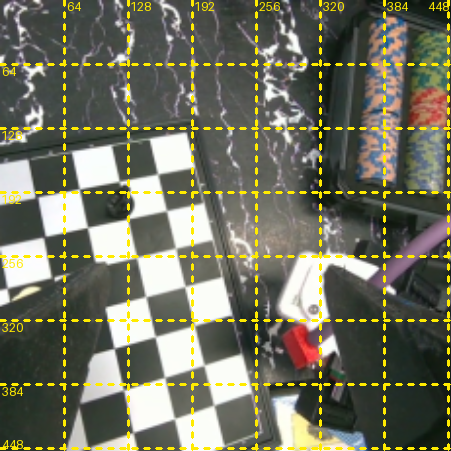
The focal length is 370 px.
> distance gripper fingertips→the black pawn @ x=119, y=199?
17.5 centimetres.
